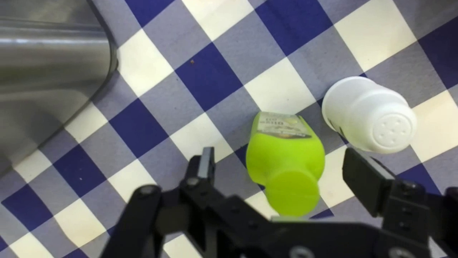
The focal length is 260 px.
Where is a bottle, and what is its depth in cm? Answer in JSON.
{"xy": [286, 158], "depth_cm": 12.7}
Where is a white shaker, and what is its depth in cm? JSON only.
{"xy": [370, 114], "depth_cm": 14.6}
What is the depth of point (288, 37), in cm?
20.5
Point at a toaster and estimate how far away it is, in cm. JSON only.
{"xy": [53, 71], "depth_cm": 16.6}
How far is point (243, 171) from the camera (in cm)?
23.8
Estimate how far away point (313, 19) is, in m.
0.199
